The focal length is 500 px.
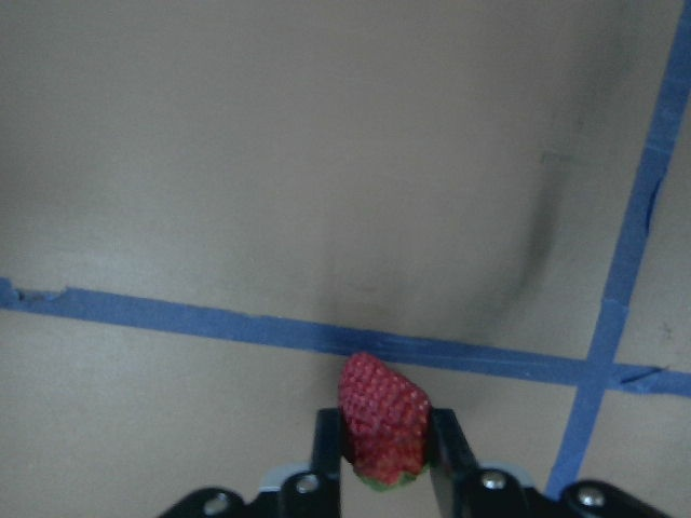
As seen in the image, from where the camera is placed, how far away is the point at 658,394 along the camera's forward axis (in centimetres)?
17.4

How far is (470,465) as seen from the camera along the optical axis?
0.123 metres

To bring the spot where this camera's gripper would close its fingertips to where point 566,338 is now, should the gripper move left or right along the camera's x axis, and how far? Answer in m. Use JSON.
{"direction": "right", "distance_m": 0.061}

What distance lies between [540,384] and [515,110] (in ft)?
0.297

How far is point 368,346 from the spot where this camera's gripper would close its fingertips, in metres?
0.030

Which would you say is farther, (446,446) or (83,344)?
(83,344)

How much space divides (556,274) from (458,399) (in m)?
0.052

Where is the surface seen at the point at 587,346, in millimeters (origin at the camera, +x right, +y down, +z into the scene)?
(81, 29, 168)

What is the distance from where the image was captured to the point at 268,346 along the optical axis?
0.522 ft

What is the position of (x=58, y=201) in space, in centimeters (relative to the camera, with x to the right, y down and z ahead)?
(-8.3, -1.7, 14.5)

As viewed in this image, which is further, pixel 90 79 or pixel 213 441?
pixel 213 441

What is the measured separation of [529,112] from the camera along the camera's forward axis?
14.9 cm

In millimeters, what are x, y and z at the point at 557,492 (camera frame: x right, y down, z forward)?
(76, 83, 180)

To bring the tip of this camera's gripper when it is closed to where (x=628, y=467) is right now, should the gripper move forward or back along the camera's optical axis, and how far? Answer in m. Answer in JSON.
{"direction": "forward", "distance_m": 0.019}

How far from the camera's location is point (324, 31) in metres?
0.140

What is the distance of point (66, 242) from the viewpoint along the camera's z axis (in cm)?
14.7

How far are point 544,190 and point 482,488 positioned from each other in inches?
3.55

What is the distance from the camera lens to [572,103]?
0.491ft

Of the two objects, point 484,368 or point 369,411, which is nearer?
point 369,411

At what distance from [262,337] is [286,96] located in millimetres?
73

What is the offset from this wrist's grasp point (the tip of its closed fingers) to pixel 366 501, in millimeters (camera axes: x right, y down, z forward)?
(-5, 26, 14)

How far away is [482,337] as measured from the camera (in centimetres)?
16.4

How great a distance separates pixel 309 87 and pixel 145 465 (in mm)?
131

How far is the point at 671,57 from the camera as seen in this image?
14.9 cm
